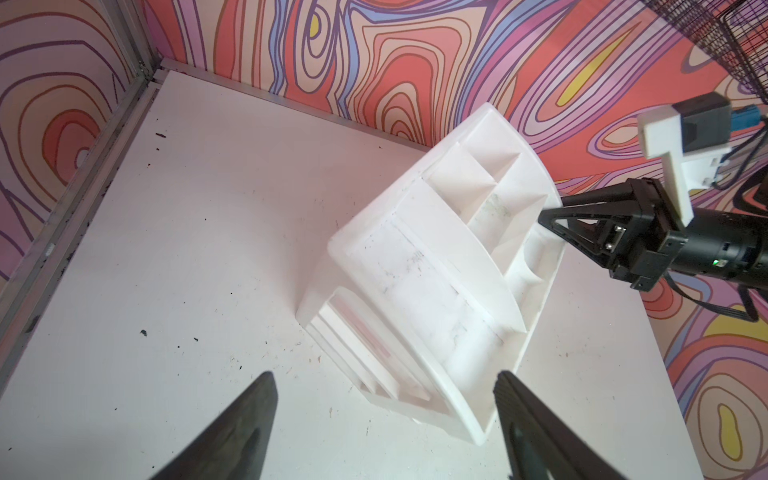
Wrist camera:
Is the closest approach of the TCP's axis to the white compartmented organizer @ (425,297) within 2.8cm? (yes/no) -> no
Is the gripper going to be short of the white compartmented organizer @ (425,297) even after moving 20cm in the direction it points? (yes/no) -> no
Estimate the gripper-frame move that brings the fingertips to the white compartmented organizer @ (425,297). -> right 3.1cm, down 4.6cm, forward 10.3cm
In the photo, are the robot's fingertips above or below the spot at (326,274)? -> below
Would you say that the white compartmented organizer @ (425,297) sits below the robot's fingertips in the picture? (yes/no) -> no
